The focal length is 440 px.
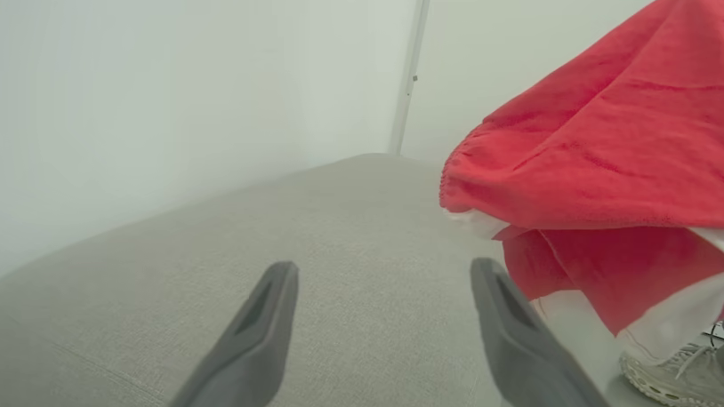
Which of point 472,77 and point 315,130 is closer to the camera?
point 315,130

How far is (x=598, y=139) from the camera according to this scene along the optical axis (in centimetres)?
18.4

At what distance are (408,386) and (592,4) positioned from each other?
1123 mm

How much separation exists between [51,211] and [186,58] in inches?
12.47

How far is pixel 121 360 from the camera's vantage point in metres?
0.383

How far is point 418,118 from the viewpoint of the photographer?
1.410 meters

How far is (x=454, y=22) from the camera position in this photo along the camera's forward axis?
1274 mm

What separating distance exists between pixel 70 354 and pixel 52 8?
0.437 m

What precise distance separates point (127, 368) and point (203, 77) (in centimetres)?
55.9

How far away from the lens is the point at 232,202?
2.310 ft

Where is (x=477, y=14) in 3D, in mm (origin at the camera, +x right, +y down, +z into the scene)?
(326, -530, 1238)

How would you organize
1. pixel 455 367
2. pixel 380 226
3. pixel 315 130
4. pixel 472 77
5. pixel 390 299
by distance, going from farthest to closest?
1. pixel 472 77
2. pixel 315 130
3. pixel 380 226
4. pixel 390 299
5. pixel 455 367

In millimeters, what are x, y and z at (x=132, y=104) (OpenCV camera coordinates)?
(-356, -154, 712)

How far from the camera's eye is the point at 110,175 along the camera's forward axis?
0.723 meters

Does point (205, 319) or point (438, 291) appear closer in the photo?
point (205, 319)

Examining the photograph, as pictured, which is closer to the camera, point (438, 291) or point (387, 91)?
point (438, 291)

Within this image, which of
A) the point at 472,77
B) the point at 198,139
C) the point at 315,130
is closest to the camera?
the point at 198,139

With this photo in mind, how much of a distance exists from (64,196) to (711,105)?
77.1cm

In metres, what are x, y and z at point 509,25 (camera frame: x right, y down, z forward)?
(0.407, -0.490, 1.203)

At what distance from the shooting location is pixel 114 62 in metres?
0.665

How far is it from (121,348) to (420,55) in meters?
1.192

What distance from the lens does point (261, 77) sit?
903 mm

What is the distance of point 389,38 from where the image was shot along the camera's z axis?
4.091 feet
